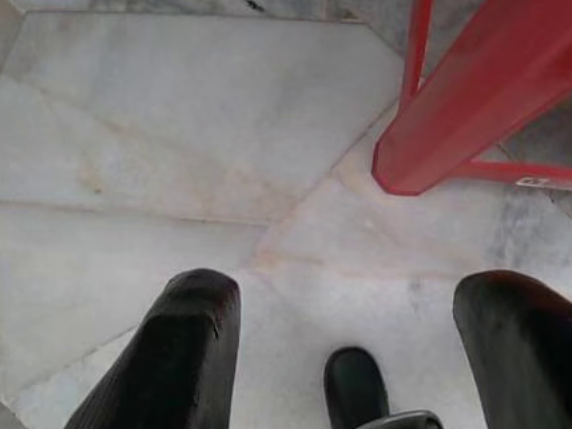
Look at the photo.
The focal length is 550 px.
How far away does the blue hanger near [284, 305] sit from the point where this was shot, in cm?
Can't see any blue hanger.

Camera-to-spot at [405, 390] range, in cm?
About 62.8 cm.

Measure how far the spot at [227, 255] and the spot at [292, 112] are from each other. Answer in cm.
About 19.1 cm.

